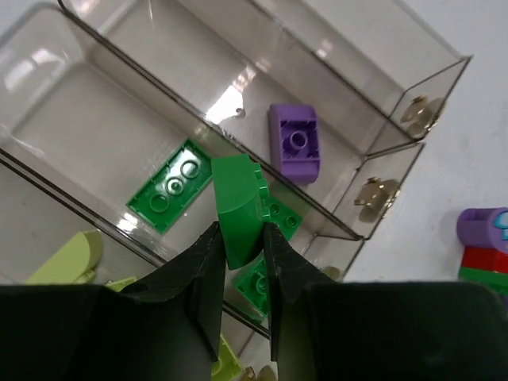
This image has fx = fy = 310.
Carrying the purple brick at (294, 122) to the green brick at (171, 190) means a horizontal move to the left in the frame.
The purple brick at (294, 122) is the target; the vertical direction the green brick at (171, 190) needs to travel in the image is up.
